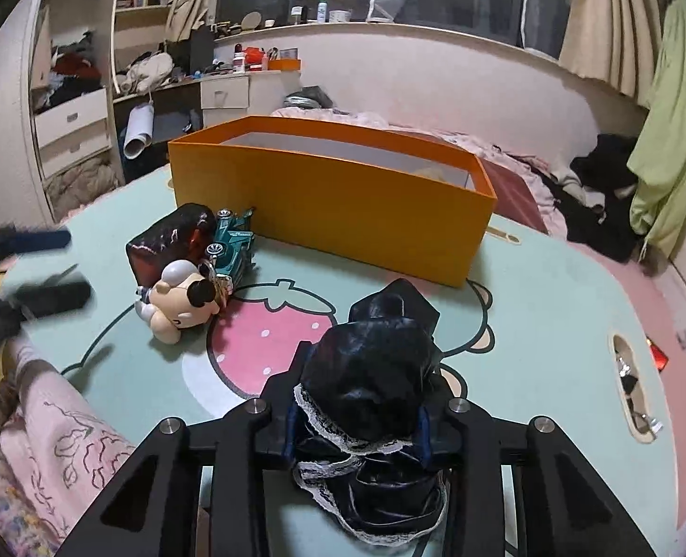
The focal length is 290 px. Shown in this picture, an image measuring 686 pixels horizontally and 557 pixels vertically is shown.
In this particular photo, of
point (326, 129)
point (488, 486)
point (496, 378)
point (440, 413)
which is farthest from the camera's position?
point (326, 129)

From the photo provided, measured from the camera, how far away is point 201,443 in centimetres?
6.4

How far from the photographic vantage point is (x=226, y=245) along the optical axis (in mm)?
173

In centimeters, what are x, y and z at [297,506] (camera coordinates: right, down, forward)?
(-1.8, 9.2, 8.8)

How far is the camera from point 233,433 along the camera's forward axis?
0.065m

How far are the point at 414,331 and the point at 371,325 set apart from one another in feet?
0.047

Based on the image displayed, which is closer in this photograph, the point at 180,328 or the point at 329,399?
the point at 329,399

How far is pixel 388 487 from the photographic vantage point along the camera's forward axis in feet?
0.226

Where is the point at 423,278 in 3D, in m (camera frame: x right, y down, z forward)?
(0.058, 0.000, 0.200)

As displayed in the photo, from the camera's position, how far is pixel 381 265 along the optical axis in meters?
0.206

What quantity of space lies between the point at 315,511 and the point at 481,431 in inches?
2.93

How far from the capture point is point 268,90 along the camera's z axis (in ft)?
3.744

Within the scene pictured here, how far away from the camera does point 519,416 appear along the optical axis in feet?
0.383

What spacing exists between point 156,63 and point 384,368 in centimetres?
143.8

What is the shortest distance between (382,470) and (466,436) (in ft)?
0.093

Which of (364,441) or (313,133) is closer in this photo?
(364,441)

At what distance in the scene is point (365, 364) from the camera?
80mm

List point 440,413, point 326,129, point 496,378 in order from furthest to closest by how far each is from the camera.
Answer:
1. point 326,129
2. point 496,378
3. point 440,413

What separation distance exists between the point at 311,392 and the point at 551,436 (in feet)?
0.243

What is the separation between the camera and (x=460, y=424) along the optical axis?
0.069 meters

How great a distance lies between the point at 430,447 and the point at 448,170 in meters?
0.254

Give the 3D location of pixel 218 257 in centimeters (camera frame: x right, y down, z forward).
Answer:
(-7.6, -1.3, 16.5)
